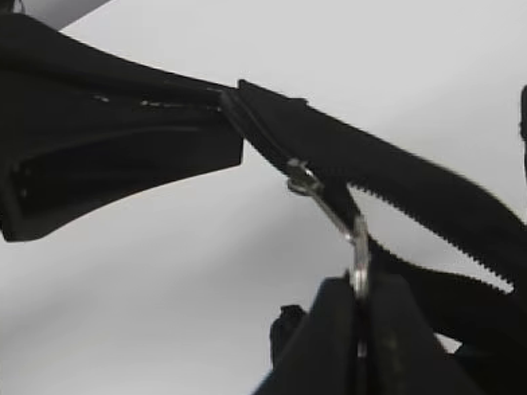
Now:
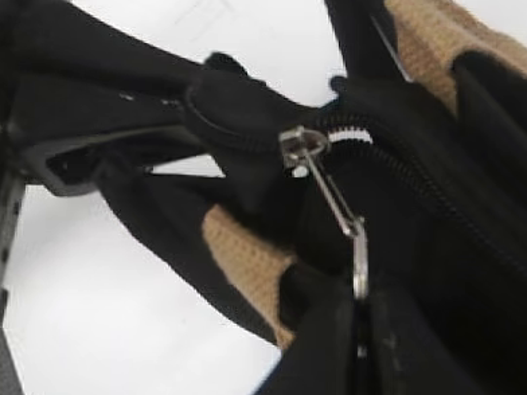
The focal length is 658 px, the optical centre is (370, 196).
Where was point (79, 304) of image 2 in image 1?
out of view
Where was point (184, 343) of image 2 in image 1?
out of view
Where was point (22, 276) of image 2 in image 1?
[29, 363]
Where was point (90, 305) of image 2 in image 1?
out of view
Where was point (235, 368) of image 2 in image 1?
out of view
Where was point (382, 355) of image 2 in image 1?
on the gripper
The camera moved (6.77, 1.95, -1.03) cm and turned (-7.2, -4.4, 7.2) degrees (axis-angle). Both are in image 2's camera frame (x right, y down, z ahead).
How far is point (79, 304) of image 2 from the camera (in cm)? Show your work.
Match in image 1: out of view, so can't triangulate
Depth ≈ 41.7 cm
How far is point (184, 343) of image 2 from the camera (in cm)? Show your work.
Match in image 1: out of view, so can't triangulate
Depth ≈ 37.5 cm
